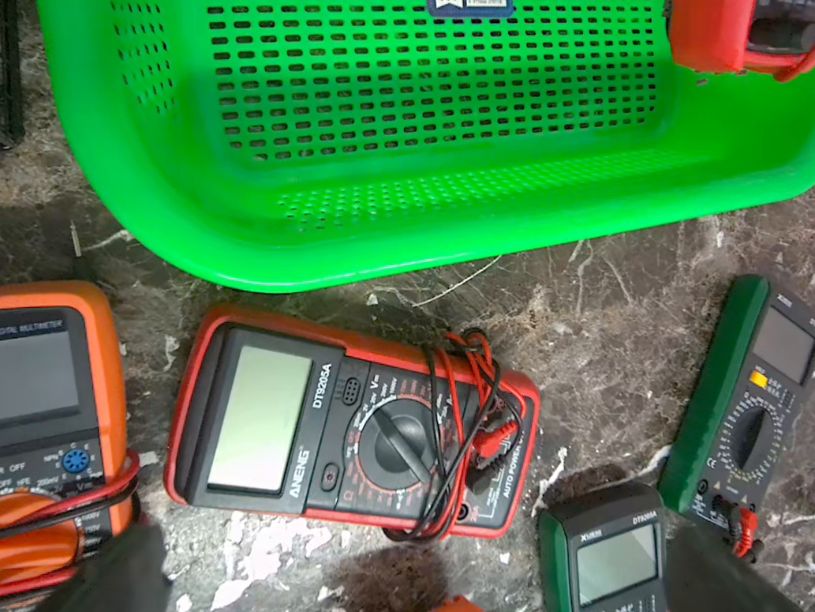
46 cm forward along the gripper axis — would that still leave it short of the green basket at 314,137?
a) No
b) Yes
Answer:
a
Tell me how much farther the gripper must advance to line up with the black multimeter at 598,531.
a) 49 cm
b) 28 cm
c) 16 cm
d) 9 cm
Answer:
c
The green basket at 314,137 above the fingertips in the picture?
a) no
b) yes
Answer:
b
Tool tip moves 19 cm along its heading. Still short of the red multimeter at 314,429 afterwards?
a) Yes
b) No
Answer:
b
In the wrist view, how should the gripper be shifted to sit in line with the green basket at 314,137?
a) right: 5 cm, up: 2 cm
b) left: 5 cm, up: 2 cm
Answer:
b
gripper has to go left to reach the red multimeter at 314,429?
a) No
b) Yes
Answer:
b
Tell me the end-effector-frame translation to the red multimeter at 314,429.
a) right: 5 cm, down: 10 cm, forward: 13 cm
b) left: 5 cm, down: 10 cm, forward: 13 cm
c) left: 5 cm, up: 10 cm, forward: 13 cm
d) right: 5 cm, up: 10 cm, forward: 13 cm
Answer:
b
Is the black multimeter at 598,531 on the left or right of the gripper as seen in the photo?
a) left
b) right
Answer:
b
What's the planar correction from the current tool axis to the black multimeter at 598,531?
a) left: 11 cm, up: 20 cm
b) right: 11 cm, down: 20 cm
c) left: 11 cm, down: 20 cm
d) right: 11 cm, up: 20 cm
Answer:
b
